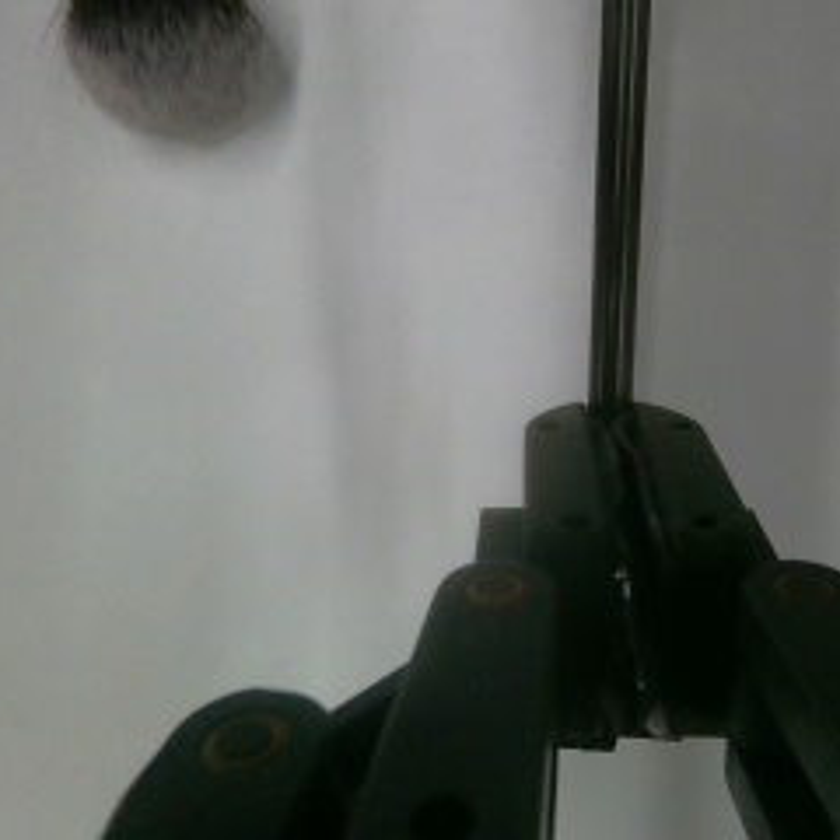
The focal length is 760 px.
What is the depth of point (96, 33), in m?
0.13
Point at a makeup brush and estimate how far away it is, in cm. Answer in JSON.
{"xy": [176, 61], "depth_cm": 13.4}
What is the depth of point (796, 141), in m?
0.17
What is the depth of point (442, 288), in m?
0.16
